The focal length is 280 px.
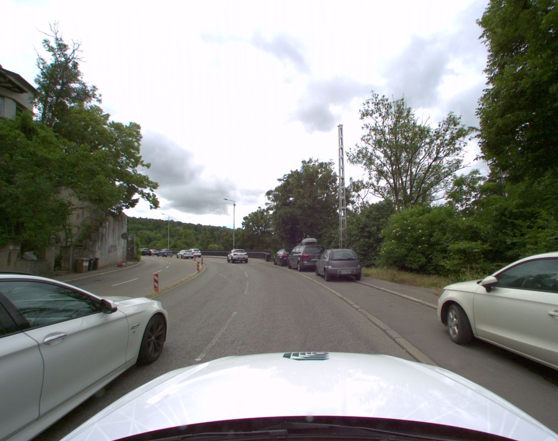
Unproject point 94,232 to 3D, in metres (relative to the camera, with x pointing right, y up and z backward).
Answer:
(-13.77, -1.00, -22.29)

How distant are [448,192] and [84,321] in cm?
1753

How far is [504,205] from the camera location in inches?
402

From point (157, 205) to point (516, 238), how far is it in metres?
31.5

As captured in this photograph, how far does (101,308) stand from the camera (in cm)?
322

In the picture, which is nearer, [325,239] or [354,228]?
[354,228]

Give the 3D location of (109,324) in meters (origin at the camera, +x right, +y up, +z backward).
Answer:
(-1.80, -1.11, -3.08)

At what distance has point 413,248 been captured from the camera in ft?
39.1

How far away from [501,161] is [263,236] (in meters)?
45.3

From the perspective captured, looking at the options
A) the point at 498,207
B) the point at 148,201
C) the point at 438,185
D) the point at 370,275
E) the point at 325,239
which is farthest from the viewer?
the point at 148,201

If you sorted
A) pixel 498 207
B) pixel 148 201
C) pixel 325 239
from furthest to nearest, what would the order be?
pixel 148 201
pixel 325 239
pixel 498 207

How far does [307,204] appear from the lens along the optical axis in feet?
70.8

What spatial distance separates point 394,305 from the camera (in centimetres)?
647

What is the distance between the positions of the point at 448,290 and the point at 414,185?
20.2 metres

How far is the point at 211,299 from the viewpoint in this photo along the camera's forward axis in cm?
860

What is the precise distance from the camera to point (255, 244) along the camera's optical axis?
51131 millimetres

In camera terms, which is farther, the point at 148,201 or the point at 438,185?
the point at 148,201

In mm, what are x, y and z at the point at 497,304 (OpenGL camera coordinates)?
(2691, -1005, -3135)

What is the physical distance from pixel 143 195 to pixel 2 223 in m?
13.9

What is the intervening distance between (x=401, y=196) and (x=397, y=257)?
1219cm

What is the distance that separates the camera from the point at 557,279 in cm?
261

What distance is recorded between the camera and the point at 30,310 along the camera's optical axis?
93.7 inches

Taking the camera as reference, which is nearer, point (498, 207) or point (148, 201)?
point (498, 207)
